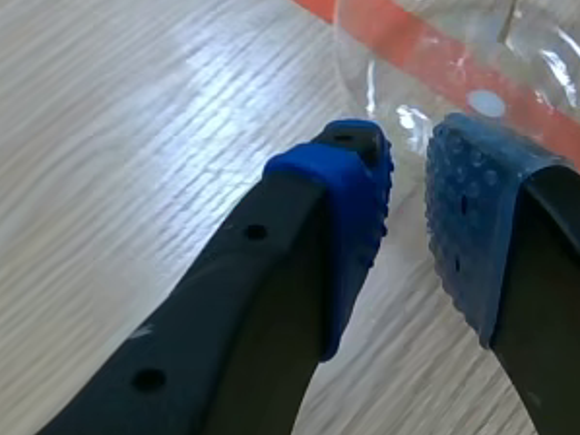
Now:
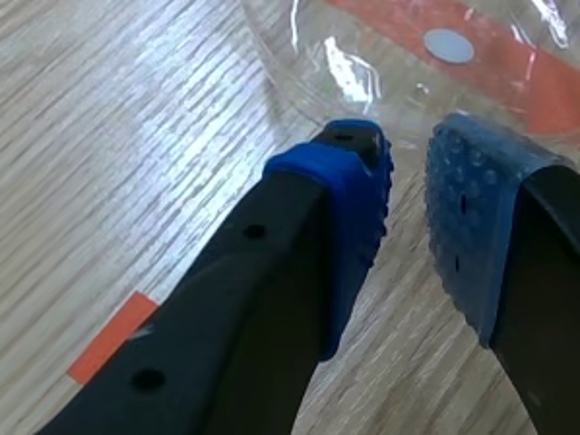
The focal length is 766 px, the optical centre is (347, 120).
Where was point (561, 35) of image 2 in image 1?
[572, 99]
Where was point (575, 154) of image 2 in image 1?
hidden
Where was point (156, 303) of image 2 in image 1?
hidden
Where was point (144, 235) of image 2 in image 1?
hidden
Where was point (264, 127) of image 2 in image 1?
hidden
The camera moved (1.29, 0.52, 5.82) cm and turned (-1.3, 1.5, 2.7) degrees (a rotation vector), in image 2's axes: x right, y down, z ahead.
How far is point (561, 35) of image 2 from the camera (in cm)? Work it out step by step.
Match in image 1: (572, 99)
Lens distortion: small
Without the rotation = (572, 99) rotated by (1.3, -1.5, -2.7) degrees = (549, 72)
Parallax in y = 72 - 35 = 37 px
Pixels from centre = 72 - 120 = -48 px
Depth = (focal length × move down - pixels from centre × move ahead) / parallax = (766 × 0.52 - (-48) × 5.82) / 37 = (398.32 - (-279.36)) / 37 = 677.68 / 37 = 18.3 cm
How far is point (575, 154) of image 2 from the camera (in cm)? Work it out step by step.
Match in image 1: hidden, so can't triangulate
Depth ≈ 16.9 cm
